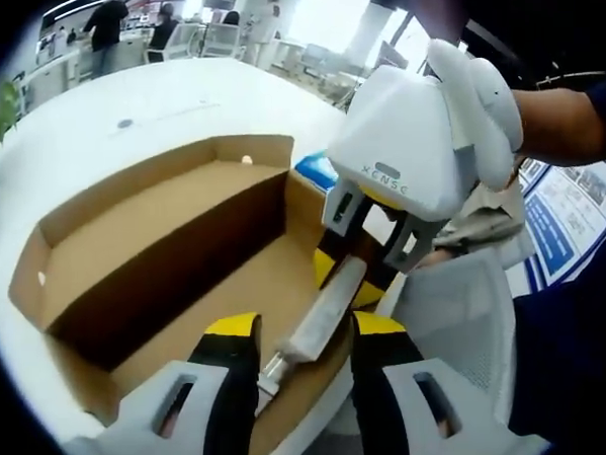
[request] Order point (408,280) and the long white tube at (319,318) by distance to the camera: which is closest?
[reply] the long white tube at (319,318)
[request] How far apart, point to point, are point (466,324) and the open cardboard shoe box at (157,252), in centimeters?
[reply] 33.7 centimeters
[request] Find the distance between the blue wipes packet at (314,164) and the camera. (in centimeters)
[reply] 34.6 centimeters
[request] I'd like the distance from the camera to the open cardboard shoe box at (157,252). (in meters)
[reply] 0.134 meters
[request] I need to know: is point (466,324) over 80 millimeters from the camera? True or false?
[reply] true
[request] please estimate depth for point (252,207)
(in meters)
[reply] 0.215 meters
